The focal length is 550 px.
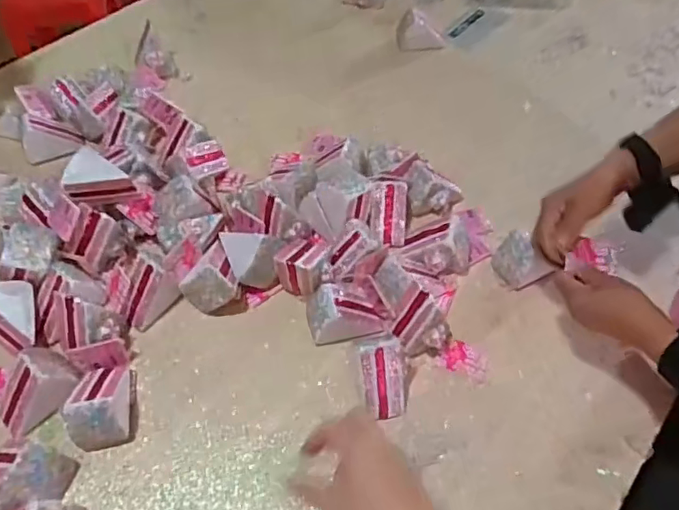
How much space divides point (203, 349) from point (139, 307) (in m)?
0.096

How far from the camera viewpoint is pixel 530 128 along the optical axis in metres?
1.084

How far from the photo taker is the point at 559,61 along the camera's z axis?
105.5 centimetres

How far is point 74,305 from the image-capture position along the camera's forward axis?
60.8cm

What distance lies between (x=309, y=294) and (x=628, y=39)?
821 millimetres

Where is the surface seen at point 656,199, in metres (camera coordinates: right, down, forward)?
(0.365, -0.063, 0.631)

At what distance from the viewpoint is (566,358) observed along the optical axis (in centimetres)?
66.3

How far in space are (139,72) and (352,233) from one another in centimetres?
50.8

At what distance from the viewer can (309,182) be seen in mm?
776

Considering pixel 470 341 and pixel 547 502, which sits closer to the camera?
pixel 547 502

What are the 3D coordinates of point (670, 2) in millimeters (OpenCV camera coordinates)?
(666, -508, 1101)

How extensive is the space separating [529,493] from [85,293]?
1.820ft

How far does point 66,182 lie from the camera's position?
26.90 inches

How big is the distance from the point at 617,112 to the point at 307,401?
754mm

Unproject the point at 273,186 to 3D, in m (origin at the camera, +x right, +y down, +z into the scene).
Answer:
(-0.091, -0.094, 0.756)

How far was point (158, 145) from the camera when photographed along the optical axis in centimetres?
87.2

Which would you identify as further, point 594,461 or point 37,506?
point 594,461

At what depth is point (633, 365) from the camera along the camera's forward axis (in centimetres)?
65.0

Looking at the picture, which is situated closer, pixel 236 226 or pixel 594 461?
pixel 594 461

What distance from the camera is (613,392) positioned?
637 millimetres

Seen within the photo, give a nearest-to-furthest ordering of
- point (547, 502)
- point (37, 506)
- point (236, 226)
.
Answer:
1. point (37, 506)
2. point (547, 502)
3. point (236, 226)

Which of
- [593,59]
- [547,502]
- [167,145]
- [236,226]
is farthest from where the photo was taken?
[593,59]

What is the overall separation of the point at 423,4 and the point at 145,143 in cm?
66.2
